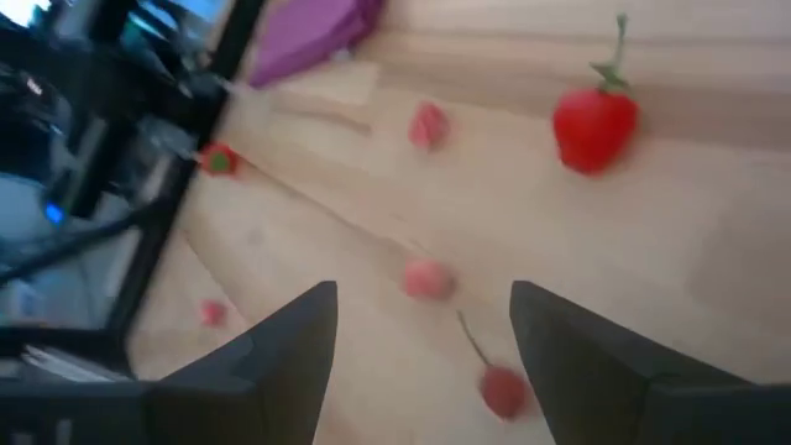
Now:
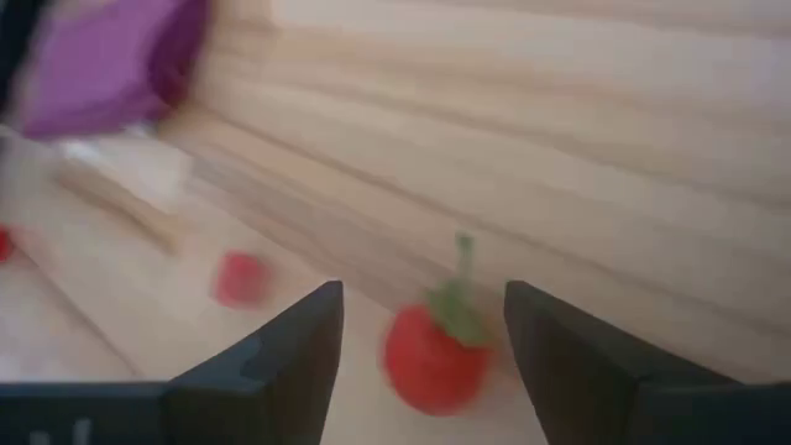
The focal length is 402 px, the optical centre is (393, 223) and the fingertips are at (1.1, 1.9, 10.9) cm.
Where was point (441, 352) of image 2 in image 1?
[602, 109]
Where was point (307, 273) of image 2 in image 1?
[482, 113]
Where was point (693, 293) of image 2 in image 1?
out of view
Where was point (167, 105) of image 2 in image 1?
[367, 28]
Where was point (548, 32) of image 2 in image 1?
out of view
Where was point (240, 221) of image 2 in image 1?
[423, 94]
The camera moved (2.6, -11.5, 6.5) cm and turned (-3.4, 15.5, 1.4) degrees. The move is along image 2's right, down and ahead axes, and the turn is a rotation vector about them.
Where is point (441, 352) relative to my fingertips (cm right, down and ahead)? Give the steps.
In image 1: (602, 109)
Lens distortion: small
With the camera's turn undone = (602, 109) rotated by (3.4, -15.5, -1.4) degrees = (478, 91)
Disparity in y = 91 − 352 = -261 px
Pixels from centre = 91 − 223 = -132 px
Depth = (focal length × move down − pixels from centre × move ahead) / disparity = (402 × (-11.5) − (-132) × 6.5) / (-261) = (-4623 − (-858)) / (-261) = -3765 / (-261) = 14.4 cm
Right of the camera = (x − centre x) × depth / focal length = (441 − 393) × 14.4 / 402 = 1.7 cm
Down from the camera = (y − centre y) × depth / focal length = (352 − 223) × 14.4 / 402 = 4.6 cm
Offset = (right, down, depth) − fingertips = (1.7, 4.6, 14.4) − (1.1, 1.9, 10.9) = (0.6, 2.7, 3.5) cm
Between the fingers? no
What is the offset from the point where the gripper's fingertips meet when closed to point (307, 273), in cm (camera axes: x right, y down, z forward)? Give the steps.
In image 1: (482, 113)
Lens distortion: small
With the camera's turn undone = (482, 113) rotated by (3.4, -15.5, -1.4) degrees = (369, 89)
Disparity in y = 89 − 273 = -184 px
Pixels from centre = 89 − 223 = -134 px
Depth = (focal length × move down − pixels from centre × move ahead) / disparity = (402 × (-11.5) − (-134) × 6.5) / (-184) = (-4623 − (-871)) / (-184) = -3752 / (-184) = 20.4 cm
Right of the camera = (x − centre x) × depth / focal length = (307 − 393) × 20.4 / 402 = -4.4 cm
Down from the camera = (y − centre y) × depth / focal length = (273 − 223) × 20.4 / 402 = 2.5 cm
Offset = (right, down, depth) − fingertips = (-4.4, 2.5, 20.4) − (1.1, 1.9, 10.9) = (-5.5, 0.6, 9.5) cm
Between the fingers? no
